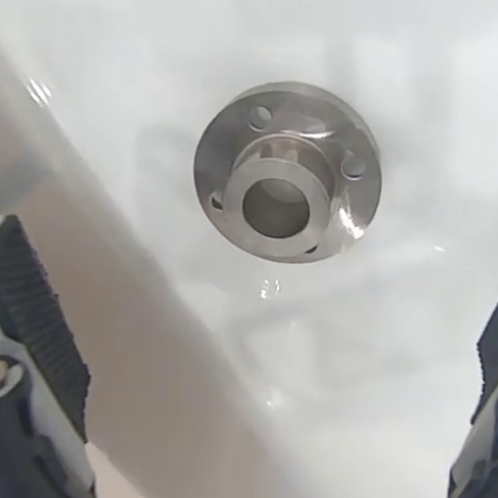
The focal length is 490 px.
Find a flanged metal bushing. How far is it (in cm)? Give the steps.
Position in the image: (288, 171)
Endpoints: (194, 172), (380, 172)
Apparent span = 380 − 194 = 186 px
True span ≈ 5.4 cm
Distance = focal length × true span ÷ apparent span = 490 × 5.4 ÷ 186 = 14.2 cm
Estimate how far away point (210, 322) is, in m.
0.19
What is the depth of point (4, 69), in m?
0.15
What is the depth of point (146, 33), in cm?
13.8
